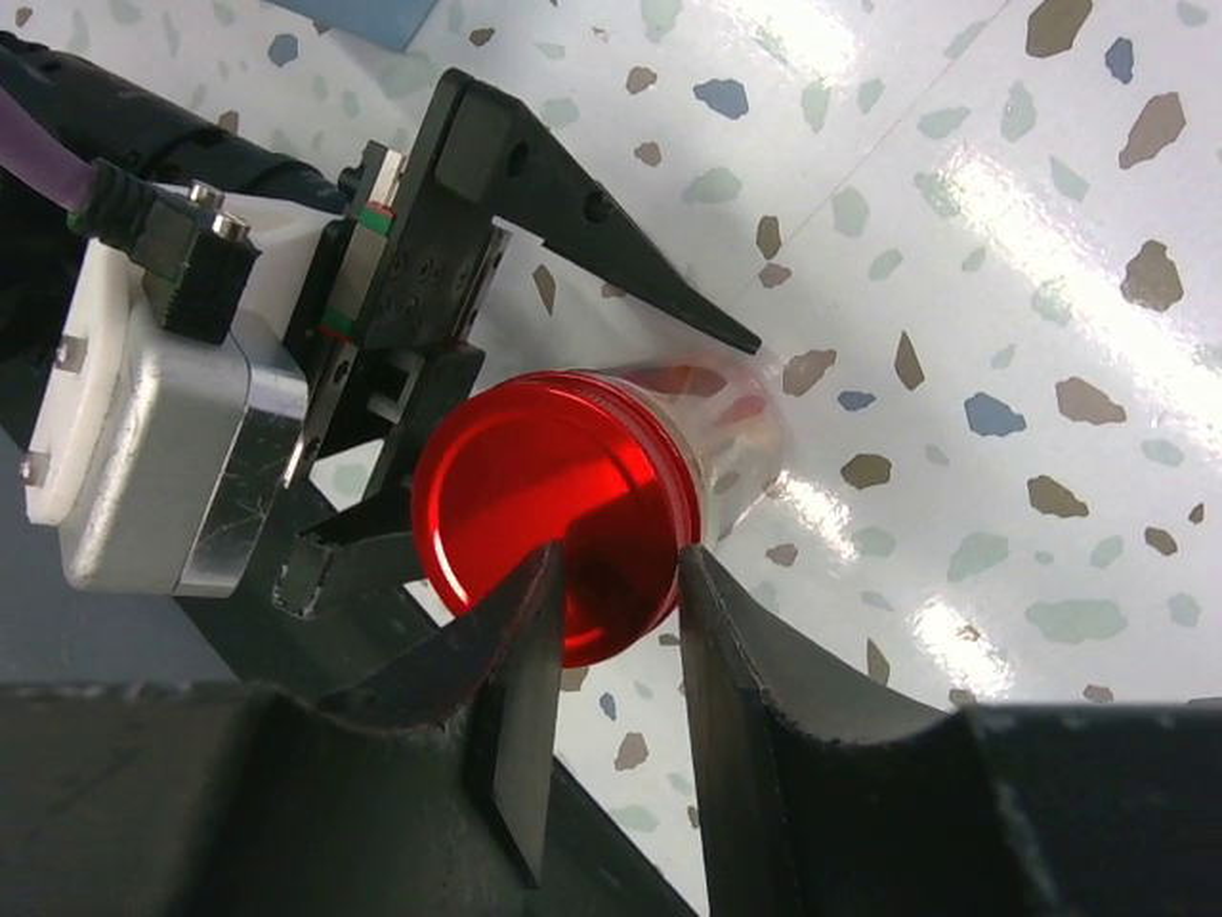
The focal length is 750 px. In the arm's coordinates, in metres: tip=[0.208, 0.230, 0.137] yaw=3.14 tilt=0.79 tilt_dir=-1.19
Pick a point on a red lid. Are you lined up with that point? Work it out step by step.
Red lid: at (554, 457)
Where the gripper would land if lowered straight down: (629, 553)
Gap right in the picture: about -0.016 m
Gap up in the picture: about 0.019 m
Picture right, in the arm's axes = (cos(yaw), sin(yaw)) = (cos(3.14), sin(3.14)) = (-1.000, 0.002)
Picture up, in the arm's axes = (-sin(yaw), cos(yaw)) = (-0.002, -1.000)
Move = gap right * picture right + gap up * picture up = -0.016 * (-1.000, 0.002) + 0.019 * (-0.002, -1.000) = (0.016, -0.019) m
New position = tip + move = (0.208, 0.230) + (0.016, -0.019) = (0.224, 0.211) m
Length of the move = sqrt(0.016^2 + (-0.019)^2) = 0.025 m
Lined up (within 0.02 m)? 0.025 >= 0.02, so no
